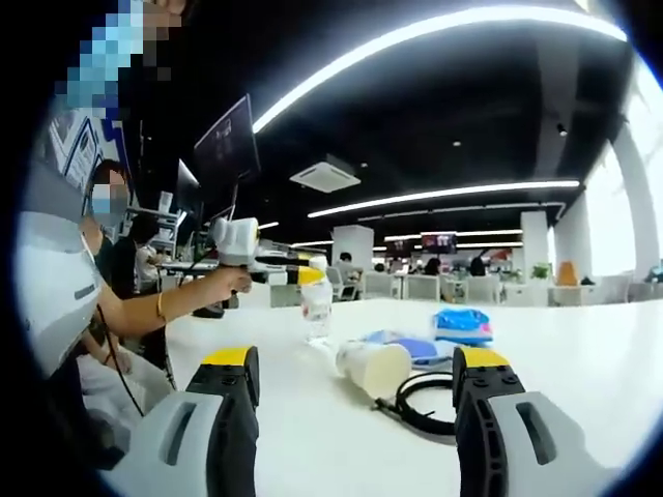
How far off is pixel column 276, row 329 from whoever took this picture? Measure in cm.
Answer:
50.6
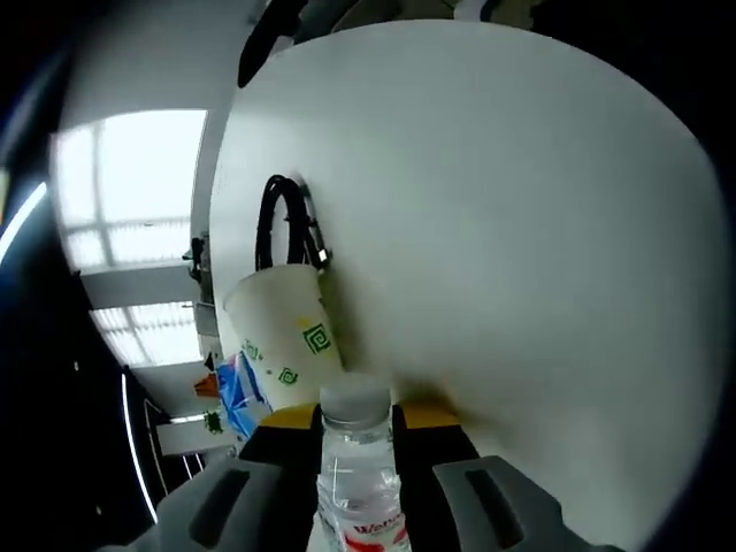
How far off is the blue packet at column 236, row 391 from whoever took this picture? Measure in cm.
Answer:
31.7
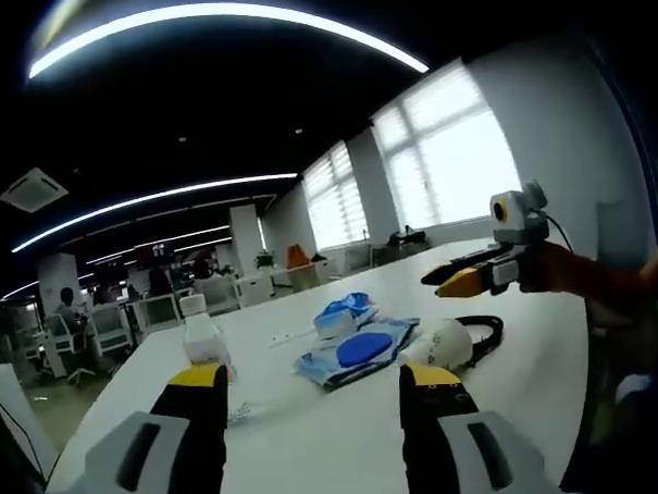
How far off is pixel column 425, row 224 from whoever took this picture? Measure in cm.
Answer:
269.5
